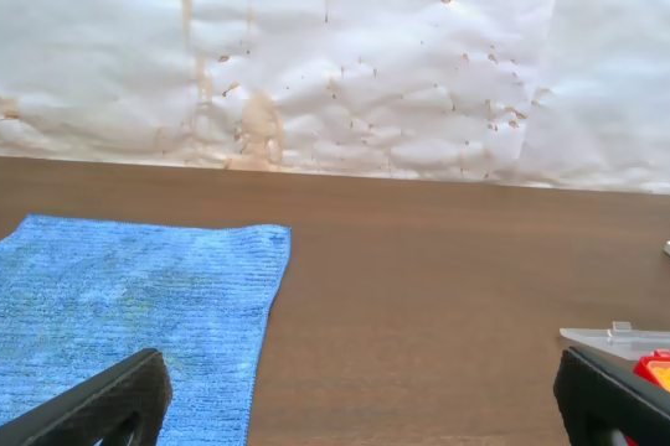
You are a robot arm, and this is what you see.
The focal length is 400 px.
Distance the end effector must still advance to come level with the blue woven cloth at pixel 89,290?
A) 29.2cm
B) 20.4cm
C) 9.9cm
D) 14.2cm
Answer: B)
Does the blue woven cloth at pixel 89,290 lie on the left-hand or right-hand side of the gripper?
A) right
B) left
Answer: B)
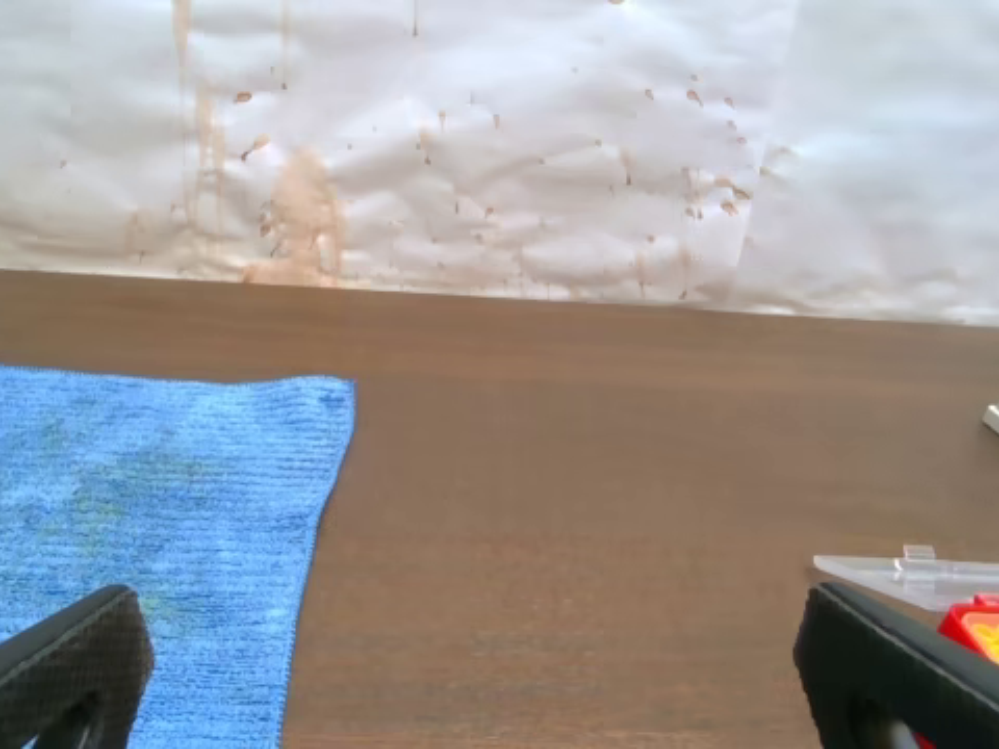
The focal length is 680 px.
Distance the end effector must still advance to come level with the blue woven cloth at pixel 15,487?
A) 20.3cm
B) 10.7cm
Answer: A)
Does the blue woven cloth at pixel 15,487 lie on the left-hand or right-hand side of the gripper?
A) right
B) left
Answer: B)
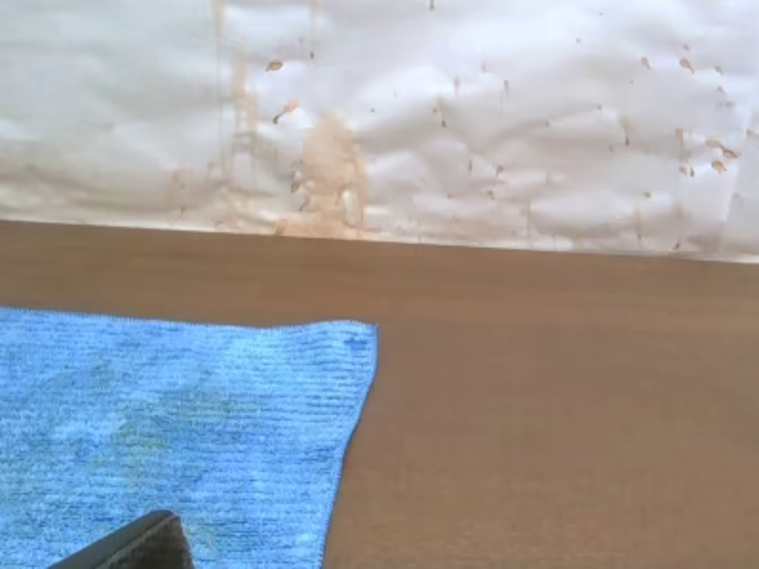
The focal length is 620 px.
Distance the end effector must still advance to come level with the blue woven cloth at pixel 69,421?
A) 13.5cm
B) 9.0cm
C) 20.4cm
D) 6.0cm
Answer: C)
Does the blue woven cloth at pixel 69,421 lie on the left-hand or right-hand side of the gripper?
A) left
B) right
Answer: A)
